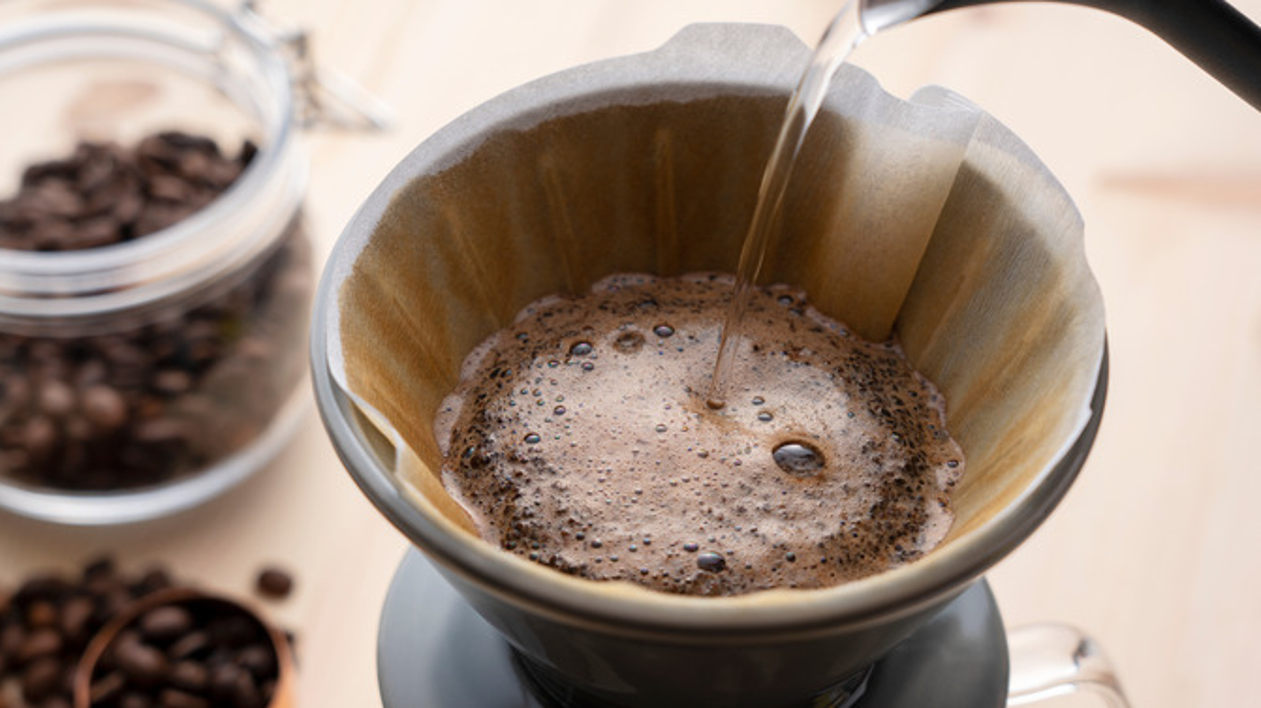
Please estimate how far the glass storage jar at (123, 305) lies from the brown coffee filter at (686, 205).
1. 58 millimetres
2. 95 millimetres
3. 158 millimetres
3
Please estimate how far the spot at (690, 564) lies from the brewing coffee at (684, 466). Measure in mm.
15 millimetres
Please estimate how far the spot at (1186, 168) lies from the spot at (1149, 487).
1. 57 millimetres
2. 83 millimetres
2
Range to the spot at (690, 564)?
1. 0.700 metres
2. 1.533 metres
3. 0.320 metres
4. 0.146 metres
3
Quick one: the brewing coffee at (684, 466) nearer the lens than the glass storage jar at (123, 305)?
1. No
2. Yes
2
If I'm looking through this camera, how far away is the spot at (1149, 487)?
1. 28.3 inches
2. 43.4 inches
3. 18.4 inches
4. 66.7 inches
3
